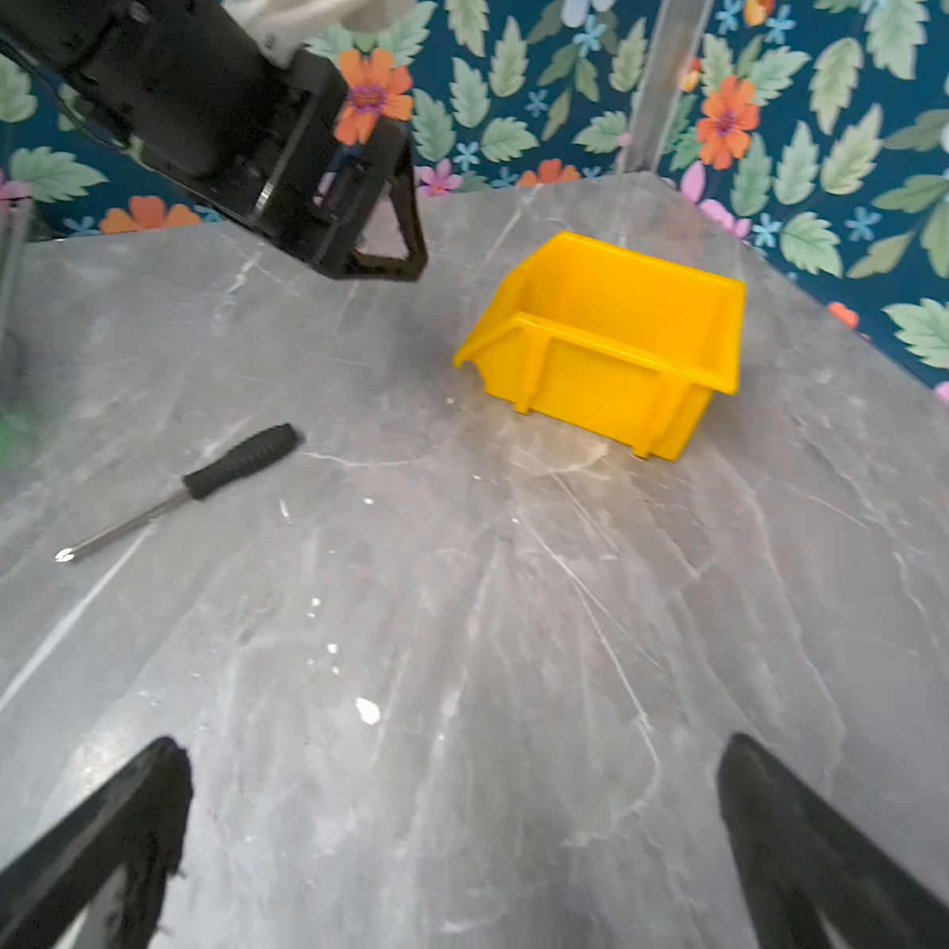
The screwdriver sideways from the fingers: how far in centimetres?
11.8 left

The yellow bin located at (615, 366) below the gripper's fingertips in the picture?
no

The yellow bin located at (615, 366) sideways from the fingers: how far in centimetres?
11.2 right

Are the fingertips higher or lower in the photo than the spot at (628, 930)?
higher

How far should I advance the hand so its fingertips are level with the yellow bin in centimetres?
26.1

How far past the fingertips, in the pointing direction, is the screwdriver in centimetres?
25.3

